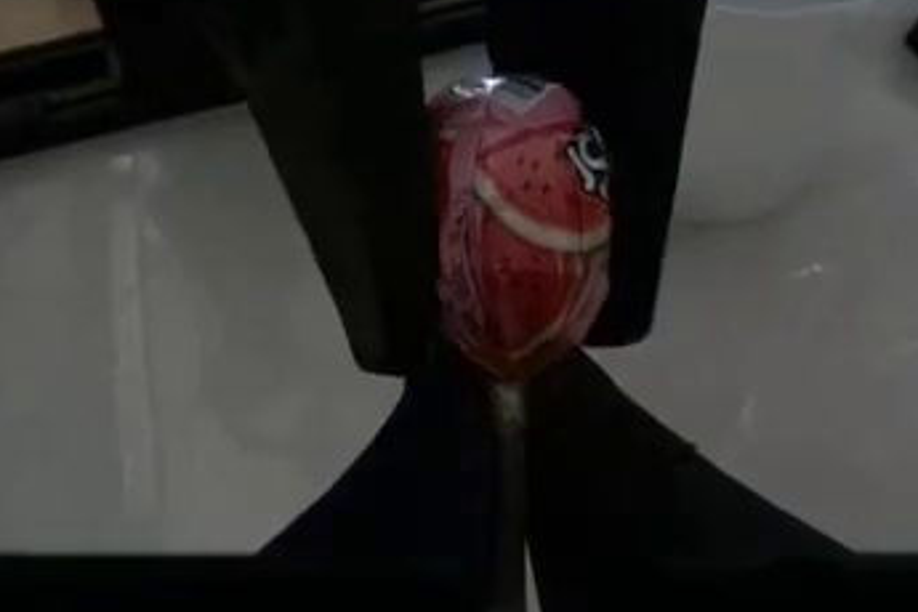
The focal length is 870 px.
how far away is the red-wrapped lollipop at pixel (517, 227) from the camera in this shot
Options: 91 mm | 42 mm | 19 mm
91 mm

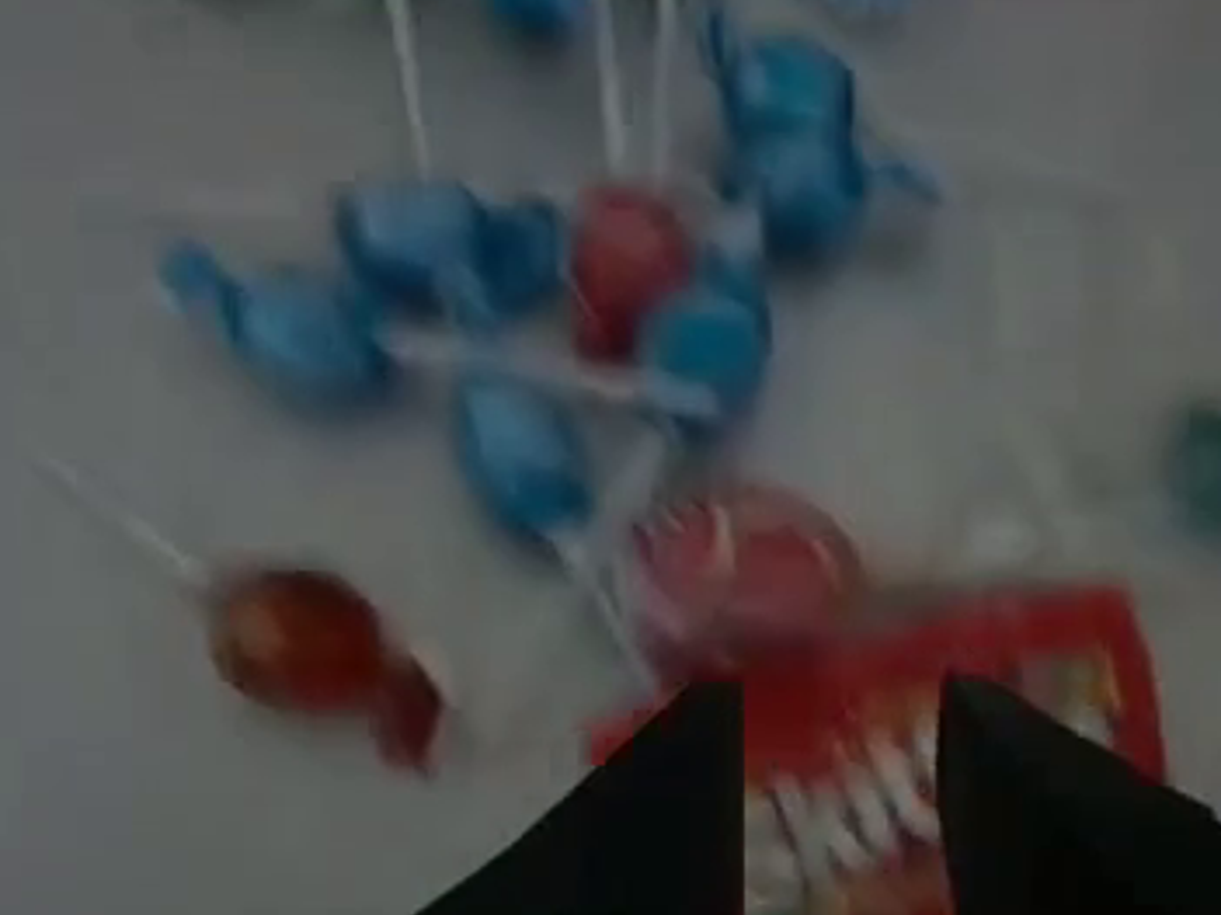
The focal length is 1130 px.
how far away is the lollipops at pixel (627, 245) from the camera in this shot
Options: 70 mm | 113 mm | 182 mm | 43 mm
182 mm

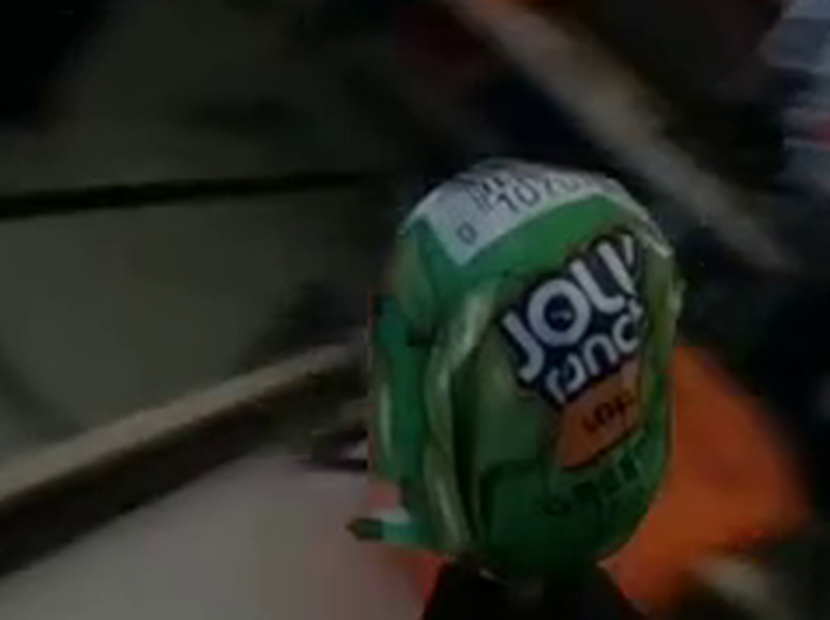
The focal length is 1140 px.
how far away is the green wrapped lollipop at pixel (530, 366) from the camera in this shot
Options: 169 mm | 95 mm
95 mm

